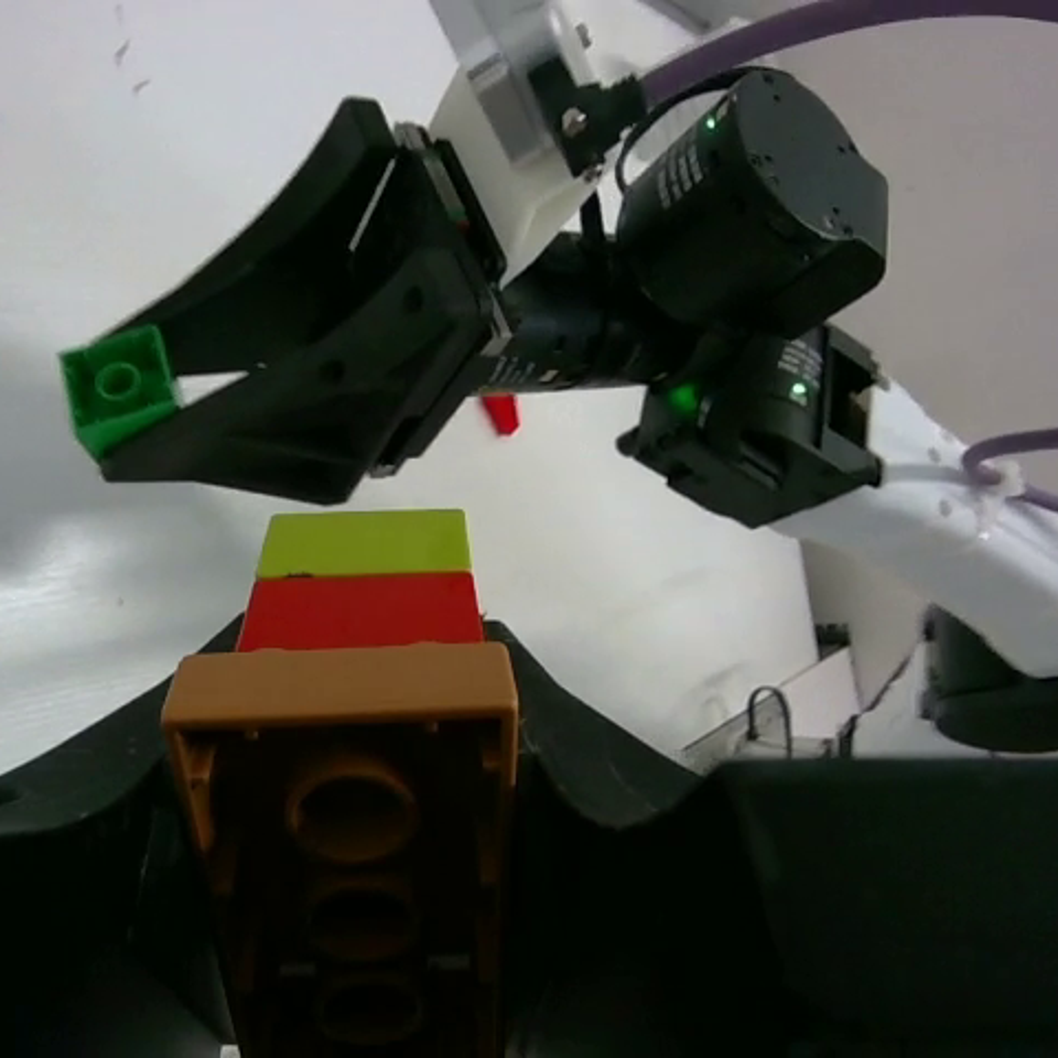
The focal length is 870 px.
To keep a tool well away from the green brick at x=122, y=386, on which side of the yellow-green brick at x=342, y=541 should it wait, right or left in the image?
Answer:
right
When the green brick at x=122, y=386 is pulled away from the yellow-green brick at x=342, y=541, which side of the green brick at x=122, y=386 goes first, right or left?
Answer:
left
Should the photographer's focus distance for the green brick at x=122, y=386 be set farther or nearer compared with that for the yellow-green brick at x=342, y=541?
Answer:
farther
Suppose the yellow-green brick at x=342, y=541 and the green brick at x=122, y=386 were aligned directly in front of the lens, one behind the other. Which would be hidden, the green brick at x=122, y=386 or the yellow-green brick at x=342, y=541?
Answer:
the green brick
